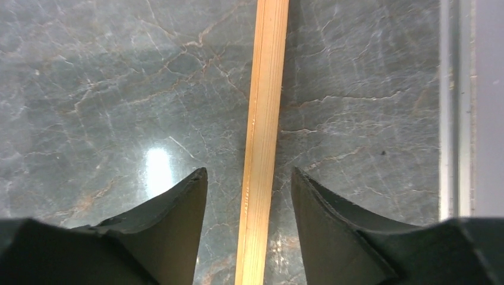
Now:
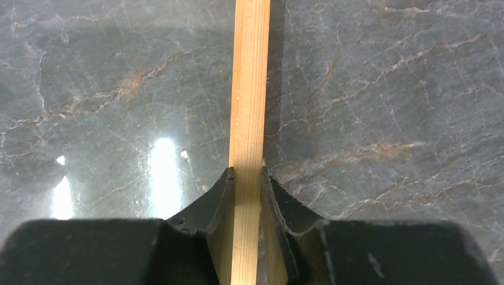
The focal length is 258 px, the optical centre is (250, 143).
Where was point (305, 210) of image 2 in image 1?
on the gripper
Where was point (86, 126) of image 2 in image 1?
hidden
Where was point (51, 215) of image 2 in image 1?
out of view
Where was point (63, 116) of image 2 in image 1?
hidden
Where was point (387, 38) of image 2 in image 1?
[286, 155]
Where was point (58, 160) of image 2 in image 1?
hidden
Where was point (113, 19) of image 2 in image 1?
[63, 153]
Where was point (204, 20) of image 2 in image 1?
[136, 150]
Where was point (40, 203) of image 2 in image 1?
out of view
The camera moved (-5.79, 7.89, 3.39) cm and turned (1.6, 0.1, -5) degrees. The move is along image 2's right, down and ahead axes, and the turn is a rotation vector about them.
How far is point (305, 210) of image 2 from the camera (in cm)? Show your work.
In image 1: it moves with the camera, so can't triangulate
Depth by eye ≈ 8.5 cm
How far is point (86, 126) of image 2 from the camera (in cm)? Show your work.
In image 1: hidden, so can't triangulate
Depth by eye ≈ 16.6 cm
